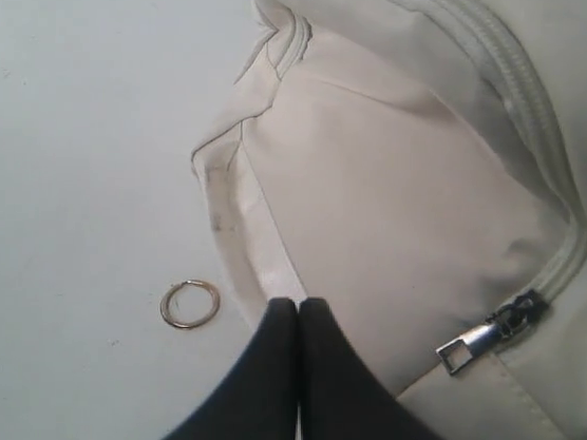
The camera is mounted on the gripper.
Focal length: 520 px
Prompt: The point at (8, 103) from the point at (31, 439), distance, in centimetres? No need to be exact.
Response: 27 centimeters

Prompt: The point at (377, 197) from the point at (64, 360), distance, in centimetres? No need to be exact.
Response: 17 centimeters

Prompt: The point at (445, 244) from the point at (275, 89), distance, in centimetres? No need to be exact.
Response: 14 centimeters

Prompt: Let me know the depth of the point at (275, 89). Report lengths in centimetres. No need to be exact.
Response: 29 centimeters

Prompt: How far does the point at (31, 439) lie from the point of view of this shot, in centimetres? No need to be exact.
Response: 23 centimeters

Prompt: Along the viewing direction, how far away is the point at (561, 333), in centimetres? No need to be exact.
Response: 16 centimeters

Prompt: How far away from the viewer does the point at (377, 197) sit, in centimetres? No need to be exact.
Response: 21 centimeters

